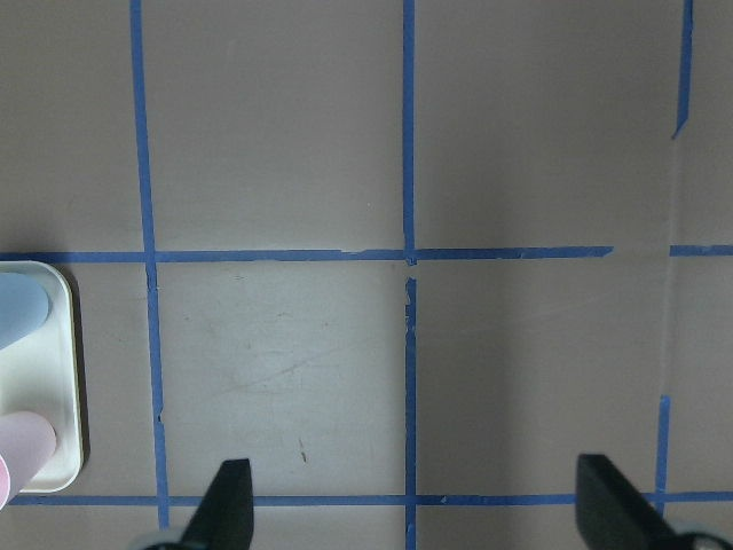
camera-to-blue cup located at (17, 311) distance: 44.3 cm
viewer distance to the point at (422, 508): 51.8 cm
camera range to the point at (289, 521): 52.1 cm
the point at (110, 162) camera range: 48.3 cm
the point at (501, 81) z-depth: 47.2 cm
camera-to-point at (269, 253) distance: 49.2 cm
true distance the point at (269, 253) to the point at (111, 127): 18.1 cm
